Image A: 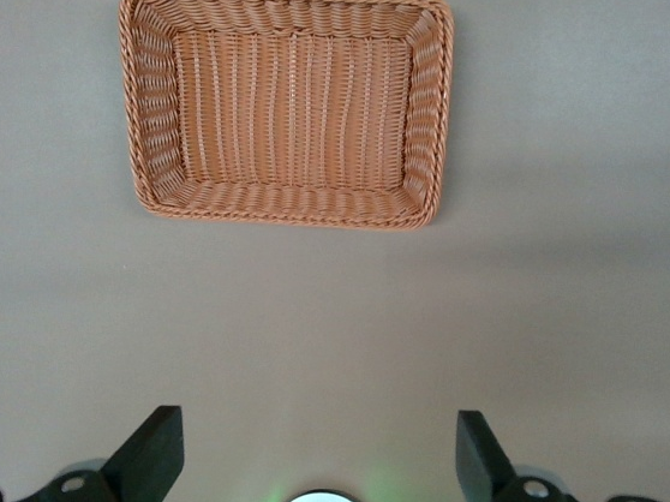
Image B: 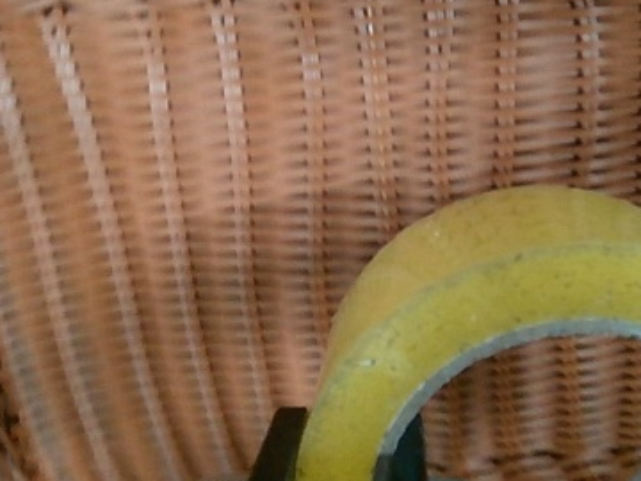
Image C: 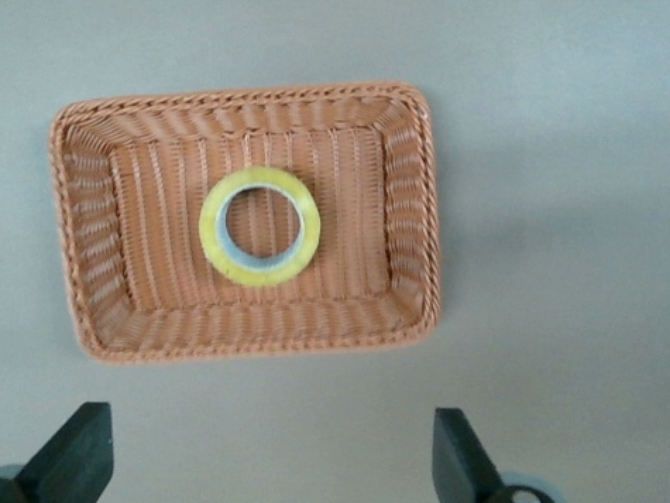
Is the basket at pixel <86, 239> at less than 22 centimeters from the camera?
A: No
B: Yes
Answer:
A
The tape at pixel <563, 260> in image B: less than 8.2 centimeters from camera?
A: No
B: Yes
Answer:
A
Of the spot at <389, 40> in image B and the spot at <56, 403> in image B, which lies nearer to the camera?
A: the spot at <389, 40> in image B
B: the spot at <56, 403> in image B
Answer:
A
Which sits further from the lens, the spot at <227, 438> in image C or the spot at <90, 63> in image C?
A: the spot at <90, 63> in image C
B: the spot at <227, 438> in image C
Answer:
B
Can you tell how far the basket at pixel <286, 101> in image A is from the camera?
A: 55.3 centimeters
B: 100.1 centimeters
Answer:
A
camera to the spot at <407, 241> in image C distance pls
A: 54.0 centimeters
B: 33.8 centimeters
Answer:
A
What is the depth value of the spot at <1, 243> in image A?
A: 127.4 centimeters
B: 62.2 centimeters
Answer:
B
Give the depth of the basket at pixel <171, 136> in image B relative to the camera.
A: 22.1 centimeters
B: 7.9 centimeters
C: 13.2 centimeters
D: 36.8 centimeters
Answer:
A
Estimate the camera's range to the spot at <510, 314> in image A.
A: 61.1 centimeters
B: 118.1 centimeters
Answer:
A
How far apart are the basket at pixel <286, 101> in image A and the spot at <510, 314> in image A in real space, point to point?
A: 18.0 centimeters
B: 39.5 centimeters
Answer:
B
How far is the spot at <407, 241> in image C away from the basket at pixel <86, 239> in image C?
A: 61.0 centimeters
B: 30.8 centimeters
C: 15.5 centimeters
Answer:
B
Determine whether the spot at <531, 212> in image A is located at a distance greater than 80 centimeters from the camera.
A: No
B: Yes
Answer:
A
